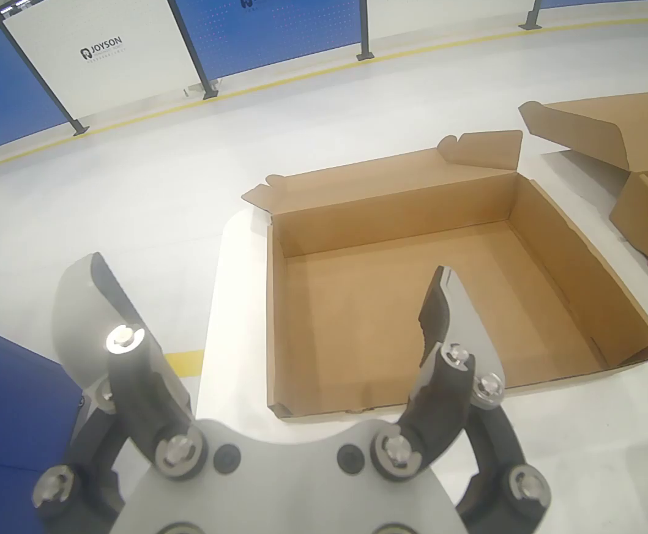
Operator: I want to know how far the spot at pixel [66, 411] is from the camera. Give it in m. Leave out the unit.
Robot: 0.93
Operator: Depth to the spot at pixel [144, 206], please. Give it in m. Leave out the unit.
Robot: 1.87
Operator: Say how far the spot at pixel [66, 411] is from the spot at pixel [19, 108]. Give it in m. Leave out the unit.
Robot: 3.70
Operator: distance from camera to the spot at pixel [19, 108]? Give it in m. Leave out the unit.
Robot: 2.63
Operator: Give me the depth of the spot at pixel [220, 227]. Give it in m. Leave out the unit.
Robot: 1.63
